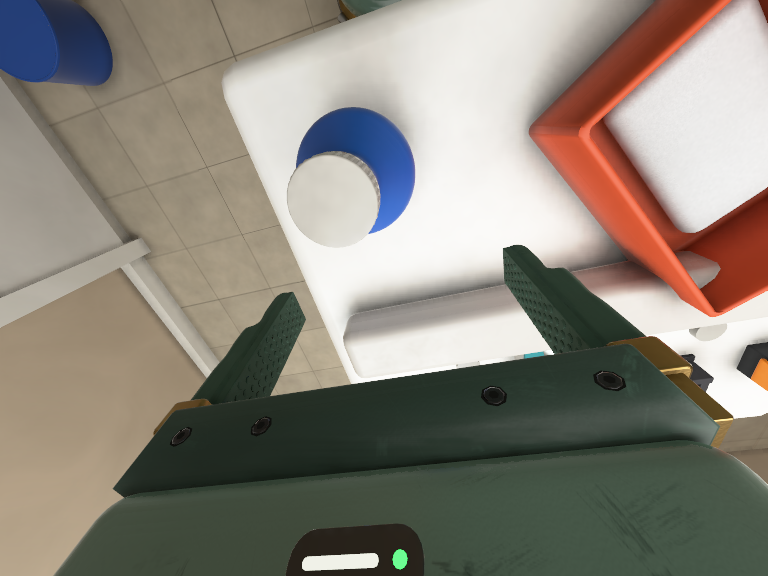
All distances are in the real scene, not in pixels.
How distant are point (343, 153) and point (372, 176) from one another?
0.066 ft

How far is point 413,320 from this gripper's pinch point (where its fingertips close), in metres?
0.283

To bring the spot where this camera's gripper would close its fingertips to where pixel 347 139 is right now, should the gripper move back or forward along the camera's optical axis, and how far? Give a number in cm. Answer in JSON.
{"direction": "forward", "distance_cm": 4.1}

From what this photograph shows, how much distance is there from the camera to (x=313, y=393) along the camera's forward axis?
68mm

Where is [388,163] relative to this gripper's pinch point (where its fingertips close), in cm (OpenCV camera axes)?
(-0.3, -8.8, 5.0)

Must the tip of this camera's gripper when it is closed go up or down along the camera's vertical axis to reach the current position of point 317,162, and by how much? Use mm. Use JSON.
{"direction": "up", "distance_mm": 62}

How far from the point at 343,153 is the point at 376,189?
27 millimetres

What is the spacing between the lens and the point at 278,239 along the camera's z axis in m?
1.425

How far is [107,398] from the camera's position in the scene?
4.212 ft

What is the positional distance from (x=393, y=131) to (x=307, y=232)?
11.0 cm

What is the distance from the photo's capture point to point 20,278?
39.59 inches

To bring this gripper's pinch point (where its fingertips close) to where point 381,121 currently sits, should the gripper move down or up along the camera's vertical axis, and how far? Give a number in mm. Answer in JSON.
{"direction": "up", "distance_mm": 121}

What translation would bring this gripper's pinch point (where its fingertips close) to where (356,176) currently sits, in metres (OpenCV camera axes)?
(-0.021, -0.056, -0.007)

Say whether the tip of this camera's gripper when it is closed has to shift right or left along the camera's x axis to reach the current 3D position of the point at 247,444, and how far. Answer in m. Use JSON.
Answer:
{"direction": "left", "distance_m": 0.035}

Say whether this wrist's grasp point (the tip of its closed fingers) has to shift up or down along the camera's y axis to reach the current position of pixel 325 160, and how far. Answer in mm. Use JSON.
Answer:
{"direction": "up", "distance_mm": 63}

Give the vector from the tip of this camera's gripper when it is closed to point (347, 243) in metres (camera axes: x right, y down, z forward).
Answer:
(-0.027, -0.025, 0.011)

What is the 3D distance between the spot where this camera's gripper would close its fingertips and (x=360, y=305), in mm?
348

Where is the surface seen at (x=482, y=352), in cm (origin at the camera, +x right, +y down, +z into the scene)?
(15.0, 9.8, 43.2)

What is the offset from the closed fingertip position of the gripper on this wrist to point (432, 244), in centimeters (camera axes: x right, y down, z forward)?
(6.8, -6.6, 28.2)

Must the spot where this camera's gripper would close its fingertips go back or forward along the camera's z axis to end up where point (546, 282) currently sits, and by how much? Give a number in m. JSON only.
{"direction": "back", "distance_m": 0.048}
